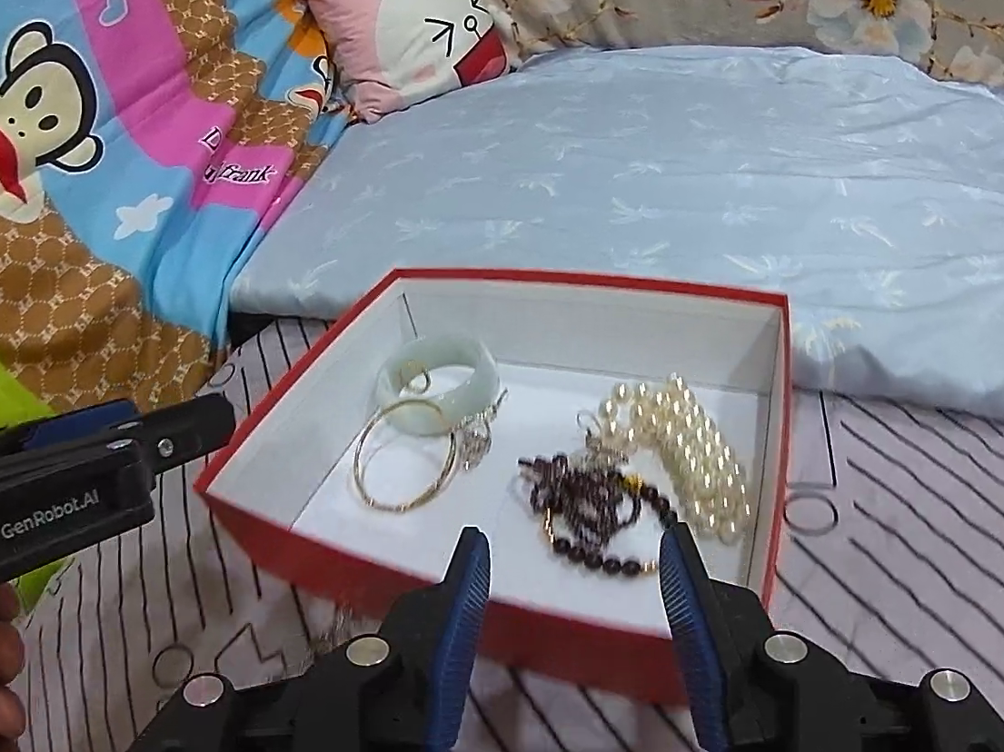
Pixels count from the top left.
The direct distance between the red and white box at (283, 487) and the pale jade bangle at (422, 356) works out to 120 mm.
